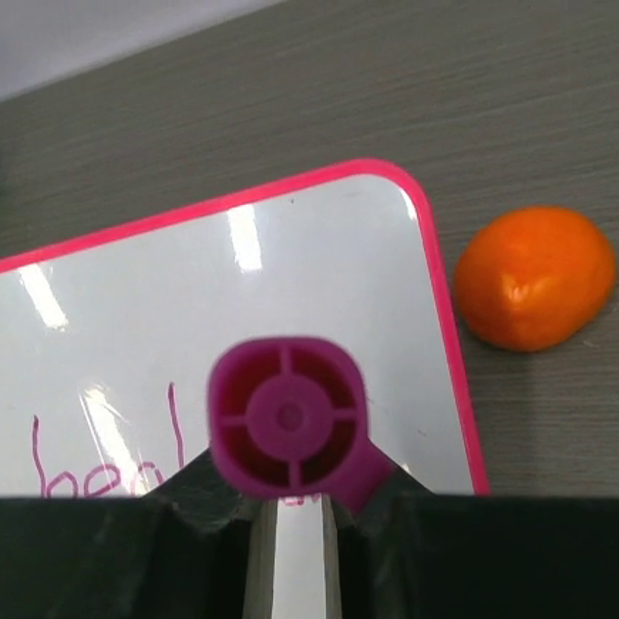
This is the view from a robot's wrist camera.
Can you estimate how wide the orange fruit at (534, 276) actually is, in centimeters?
Close to 8.2 centimeters.
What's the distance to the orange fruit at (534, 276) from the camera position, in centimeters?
About 27.8 centimeters from the camera.
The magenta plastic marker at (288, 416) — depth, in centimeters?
Roughly 6.4 centimeters.
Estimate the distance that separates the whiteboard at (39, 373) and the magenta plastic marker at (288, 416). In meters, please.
Somewhere around 0.222 meters.
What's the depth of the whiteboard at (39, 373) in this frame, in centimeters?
Roughly 25.1 centimeters from the viewpoint.
